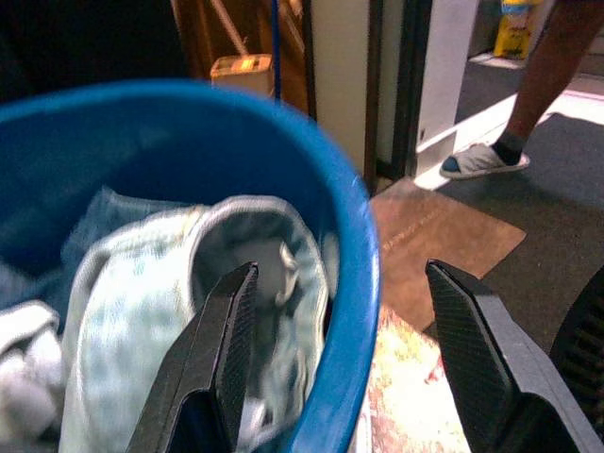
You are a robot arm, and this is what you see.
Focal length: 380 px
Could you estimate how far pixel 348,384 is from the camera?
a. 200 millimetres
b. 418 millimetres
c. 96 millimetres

c.

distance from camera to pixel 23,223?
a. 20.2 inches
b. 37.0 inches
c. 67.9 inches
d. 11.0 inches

d.

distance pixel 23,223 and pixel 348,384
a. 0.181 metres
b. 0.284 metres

b.

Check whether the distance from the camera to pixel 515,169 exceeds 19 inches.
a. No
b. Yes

b.

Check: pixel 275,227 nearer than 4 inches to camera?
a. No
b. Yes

a.

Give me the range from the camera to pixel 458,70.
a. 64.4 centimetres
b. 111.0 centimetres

b.

